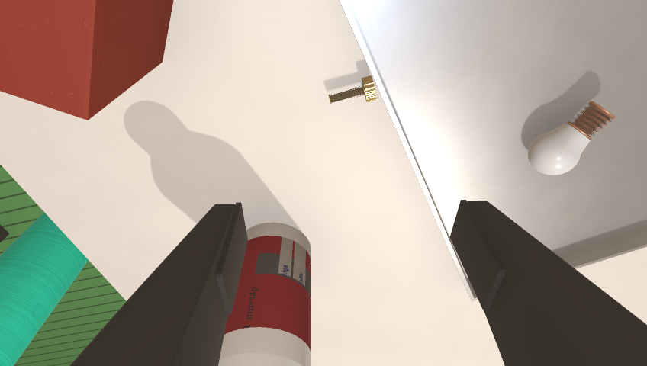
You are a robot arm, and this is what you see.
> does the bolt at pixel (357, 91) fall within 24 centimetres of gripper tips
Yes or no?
yes
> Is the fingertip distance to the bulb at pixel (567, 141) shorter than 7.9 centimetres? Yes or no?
no
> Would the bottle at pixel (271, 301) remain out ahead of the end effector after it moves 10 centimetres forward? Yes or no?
no
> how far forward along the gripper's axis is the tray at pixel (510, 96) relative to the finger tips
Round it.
12 centimetres
